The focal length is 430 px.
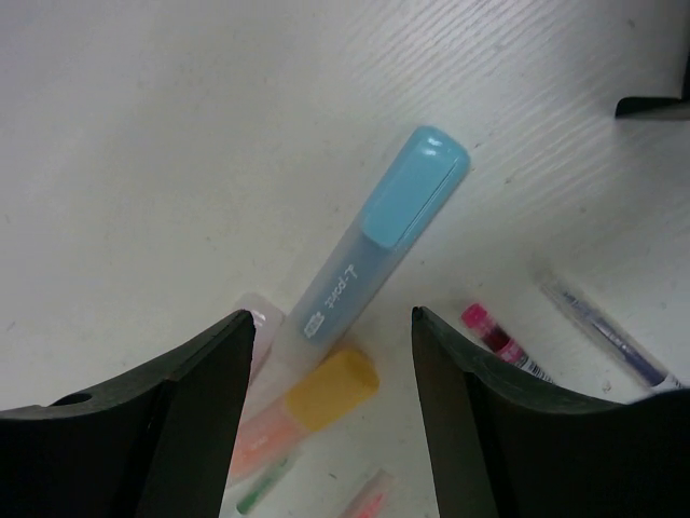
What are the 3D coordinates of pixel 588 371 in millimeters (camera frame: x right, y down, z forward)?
(95, 43, 166)

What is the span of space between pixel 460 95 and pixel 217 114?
0.330ft

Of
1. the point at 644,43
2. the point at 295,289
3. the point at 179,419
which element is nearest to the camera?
the point at 179,419

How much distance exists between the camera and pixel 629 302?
15.5 cm

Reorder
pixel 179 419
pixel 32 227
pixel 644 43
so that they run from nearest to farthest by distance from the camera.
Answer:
pixel 179 419, pixel 644 43, pixel 32 227

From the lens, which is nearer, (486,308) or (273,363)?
(486,308)

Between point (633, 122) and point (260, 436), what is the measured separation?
200 mm

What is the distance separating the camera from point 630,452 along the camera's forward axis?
3.9cm

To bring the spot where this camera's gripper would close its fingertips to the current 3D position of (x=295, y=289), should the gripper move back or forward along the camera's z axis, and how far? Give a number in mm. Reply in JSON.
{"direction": "forward", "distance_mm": 43}

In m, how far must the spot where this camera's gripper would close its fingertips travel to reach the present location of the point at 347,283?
0.025

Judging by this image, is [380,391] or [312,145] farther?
[380,391]

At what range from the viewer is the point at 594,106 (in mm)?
143

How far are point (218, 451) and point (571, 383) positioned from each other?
0.137 m

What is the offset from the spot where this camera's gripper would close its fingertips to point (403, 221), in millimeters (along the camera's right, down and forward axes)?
(26, -34, 6)

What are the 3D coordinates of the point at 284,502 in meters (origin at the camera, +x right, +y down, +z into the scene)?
(-0.034, 0.129, 0.227)

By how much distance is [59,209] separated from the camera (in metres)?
0.219

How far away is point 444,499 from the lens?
10.1 centimetres

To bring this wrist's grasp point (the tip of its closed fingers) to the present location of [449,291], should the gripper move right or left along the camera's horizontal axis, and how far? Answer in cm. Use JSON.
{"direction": "right", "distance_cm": 4.6}

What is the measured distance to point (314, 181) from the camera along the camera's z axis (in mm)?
177

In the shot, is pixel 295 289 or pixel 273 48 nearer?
pixel 273 48

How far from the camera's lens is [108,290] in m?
0.224

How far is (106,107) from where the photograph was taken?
0.196 metres

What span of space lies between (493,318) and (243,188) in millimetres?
119

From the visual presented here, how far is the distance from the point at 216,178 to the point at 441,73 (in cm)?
10.4

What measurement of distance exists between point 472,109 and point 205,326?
15.6 centimetres

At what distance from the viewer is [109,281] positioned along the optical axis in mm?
222

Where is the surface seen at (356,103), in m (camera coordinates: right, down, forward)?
(0.004, -0.061, 0.164)
